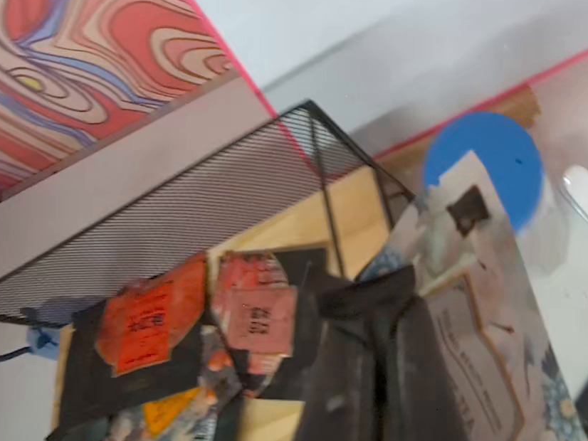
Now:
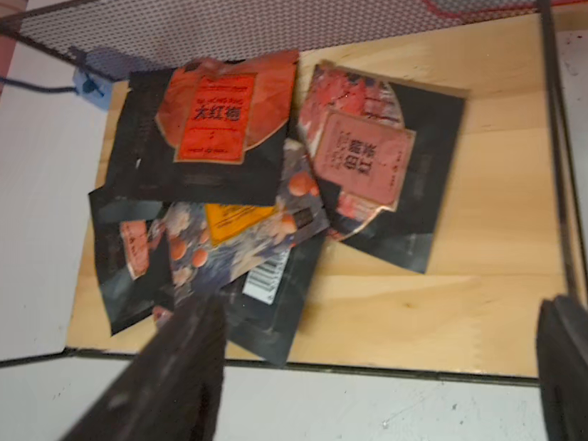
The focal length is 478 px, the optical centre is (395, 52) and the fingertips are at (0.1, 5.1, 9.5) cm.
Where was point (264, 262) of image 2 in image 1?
[194, 437]
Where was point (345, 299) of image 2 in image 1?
out of view
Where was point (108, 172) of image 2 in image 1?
[61, 412]
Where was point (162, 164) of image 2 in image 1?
[104, 383]
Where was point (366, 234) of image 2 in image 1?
[274, 383]
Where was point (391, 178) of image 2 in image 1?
[285, 329]
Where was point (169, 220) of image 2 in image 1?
[115, 433]
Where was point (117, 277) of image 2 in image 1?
out of view
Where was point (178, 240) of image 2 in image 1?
out of view
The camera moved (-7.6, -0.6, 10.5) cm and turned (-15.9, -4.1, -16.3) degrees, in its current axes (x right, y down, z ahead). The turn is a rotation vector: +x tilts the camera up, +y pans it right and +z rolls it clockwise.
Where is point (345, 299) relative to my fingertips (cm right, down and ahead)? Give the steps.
Same point in image 1: out of view, so can't triangulate
Depth by eye ≈ 23.2 cm
Right of the camera ≈ -2.4 cm
Down from the camera ≈ 11.2 cm
From the fingertips = (right, down, depth) - fingertips = (-2.4, 11.2, 23.2) - (0.1, 5.1, 9.5) = (-2.5, 6.1, 13.7) cm
Between the fingers? no
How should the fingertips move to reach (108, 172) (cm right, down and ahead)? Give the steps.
Same point in image 1: (61, 412)
Lens distortion: small, but non-square pixels can throw off triangulation
Depth by eye ≈ 29.1 cm
Right of the camera ≈ -17.4 cm
Down from the camera ≈ 6.8 cm
From the fingertips = (right, down, depth) - fingertips = (-17.4, 6.8, 29.1) - (0.1, 5.1, 9.5) = (-17.5, 1.7, 19.6) cm
Between the fingers? no
